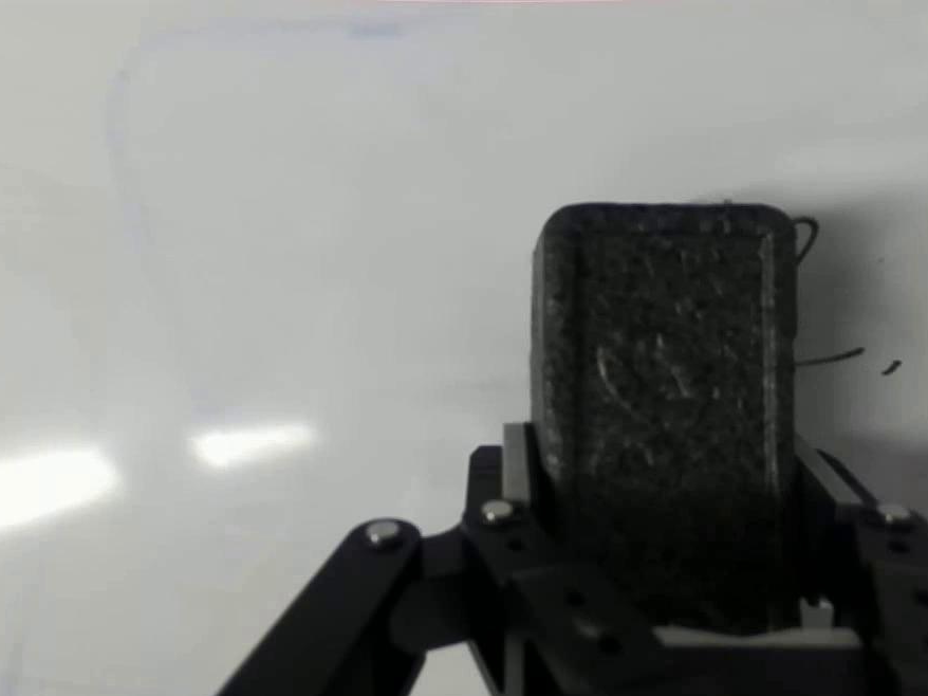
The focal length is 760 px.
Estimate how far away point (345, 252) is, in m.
0.180
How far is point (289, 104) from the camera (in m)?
0.181
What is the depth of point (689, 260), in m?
0.143
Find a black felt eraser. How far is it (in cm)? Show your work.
Pixel: (665, 278)
Endpoints: (533, 418), (792, 417)
Span in the image = sqrt((792 - 533)^2 + (418 - 417)^2) = 259 px
Physical span ≈ 4.8 cm
Distance = focal length * physical span / span in the image = 760 * 4.8 / 259 = 14.1 cm
